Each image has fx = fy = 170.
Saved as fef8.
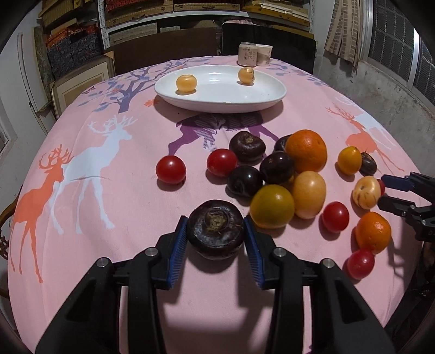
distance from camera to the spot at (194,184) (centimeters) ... 17.2
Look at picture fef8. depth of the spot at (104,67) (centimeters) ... 84.8
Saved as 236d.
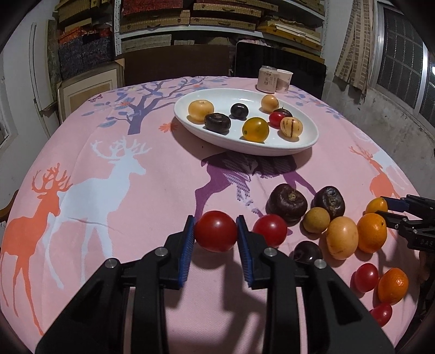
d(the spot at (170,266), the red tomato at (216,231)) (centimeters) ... 4.1
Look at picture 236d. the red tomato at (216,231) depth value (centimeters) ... 10.5
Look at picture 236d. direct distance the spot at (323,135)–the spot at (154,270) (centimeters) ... 38.6
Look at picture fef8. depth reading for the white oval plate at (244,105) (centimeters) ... 21.3
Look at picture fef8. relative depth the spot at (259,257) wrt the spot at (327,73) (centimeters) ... -109.7
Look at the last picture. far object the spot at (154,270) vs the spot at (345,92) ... spot at (345,92)
